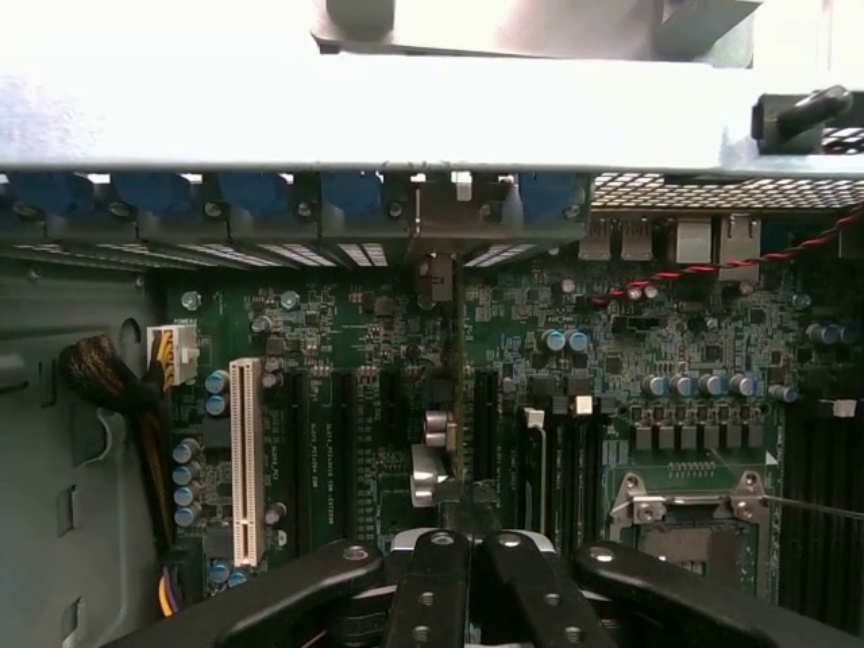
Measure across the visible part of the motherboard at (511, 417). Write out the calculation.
Physical span ≈ 27.5 cm
Endpoints: (173, 413), (785, 422)
Apparent span = √((785 - 173)² + (422 - 413)²) = 612 px
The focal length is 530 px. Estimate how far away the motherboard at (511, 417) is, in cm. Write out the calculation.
Distance from the camera = focal length × physical span / apparent span = 530 × 27.5 / 612 = 23.8 cm
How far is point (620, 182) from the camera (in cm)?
15.6
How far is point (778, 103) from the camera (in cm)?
8.2
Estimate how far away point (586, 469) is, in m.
0.24
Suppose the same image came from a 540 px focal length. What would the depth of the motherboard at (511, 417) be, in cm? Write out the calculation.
Distance from the camera = focal length × physical span / apparent span = 540 × 27.5 / 612 = 24.3 cm
